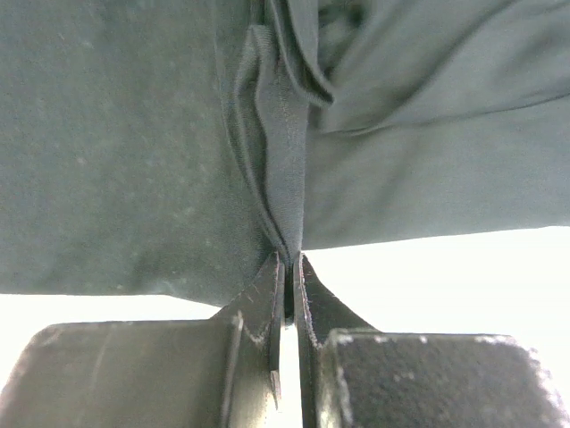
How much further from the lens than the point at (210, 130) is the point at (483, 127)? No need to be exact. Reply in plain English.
Along the optical axis, the point at (483, 127) is offset behind the point at (210, 130) by 4 cm.
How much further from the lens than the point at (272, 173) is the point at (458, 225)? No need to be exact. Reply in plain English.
Along the optical axis, the point at (458, 225) is offset behind the point at (272, 173) by 7 cm.
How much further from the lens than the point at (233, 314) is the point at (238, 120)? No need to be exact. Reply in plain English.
Along the optical axis, the point at (238, 120) is offset behind the point at (233, 314) by 7 cm.
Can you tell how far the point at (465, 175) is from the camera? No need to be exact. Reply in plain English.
The distance between the lens and the point at (465, 175) is 21 cm.
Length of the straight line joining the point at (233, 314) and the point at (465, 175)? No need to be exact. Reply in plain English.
The point at (233, 314) and the point at (465, 175) are 18 cm apart.
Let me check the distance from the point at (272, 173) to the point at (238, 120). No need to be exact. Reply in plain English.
The actual distance between the point at (272, 173) and the point at (238, 120) is close to 3 cm.
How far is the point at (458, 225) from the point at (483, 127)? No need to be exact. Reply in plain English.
The actual distance between the point at (458, 225) and the point at (483, 127) is close to 6 cm.
